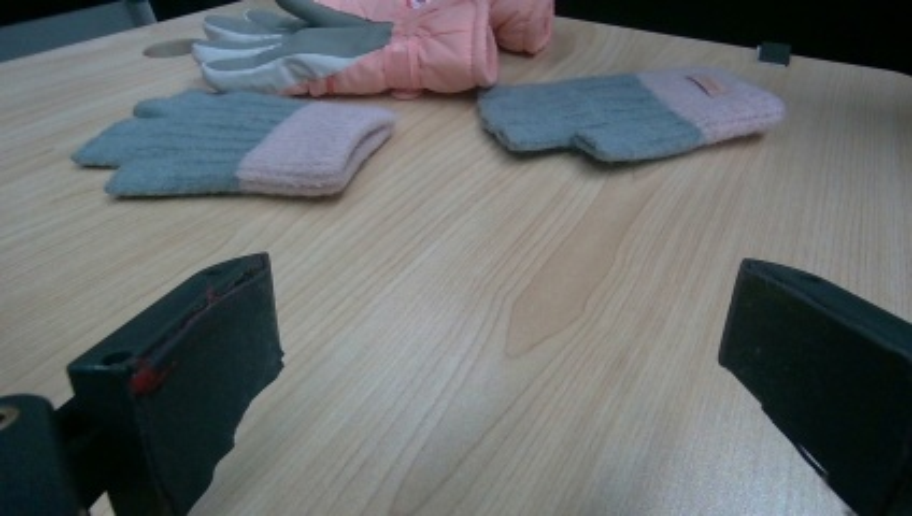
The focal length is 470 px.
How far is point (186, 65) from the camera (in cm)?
36.1
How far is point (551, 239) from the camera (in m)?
0.198
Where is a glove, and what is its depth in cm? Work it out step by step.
Location: (631, 117)
Endpoints: (491, 131), (780, 101)
Span in the image = sqrt((780 - 491)^2 + (131 - 101)^2) = 291 px
True span: about 16.4 cm
Distance from the camera = focal length * true span / span in the image = 470 * 16.4 / 291 = 26.5 cm
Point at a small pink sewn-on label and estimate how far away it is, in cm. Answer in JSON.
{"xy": [713, 89], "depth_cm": 27.5}
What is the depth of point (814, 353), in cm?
6.9
